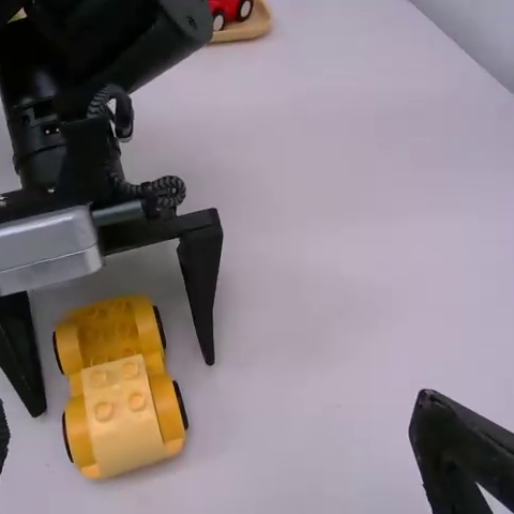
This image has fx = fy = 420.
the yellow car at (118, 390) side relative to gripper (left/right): Left.
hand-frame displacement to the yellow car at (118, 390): Left 43 mm, down 71 mm and forward 85 mm.
